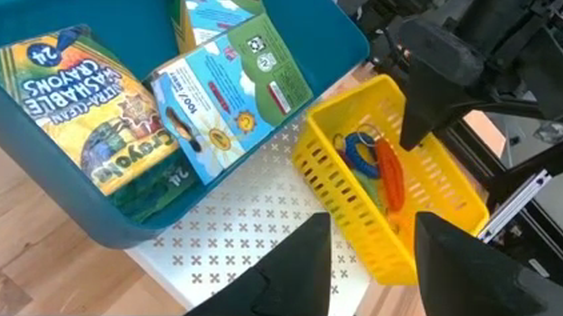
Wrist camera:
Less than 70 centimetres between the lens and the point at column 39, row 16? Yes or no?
Yes.

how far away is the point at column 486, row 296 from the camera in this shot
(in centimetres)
Around 6.4 centimetres.

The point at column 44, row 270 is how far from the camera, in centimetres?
Around 36.2 centimetres.

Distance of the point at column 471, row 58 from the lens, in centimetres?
Around 24.8 centimetres.

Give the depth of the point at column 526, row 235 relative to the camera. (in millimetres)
Around 738 millimetres.

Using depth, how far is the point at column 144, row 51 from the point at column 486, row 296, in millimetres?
Around 314 millimetres.

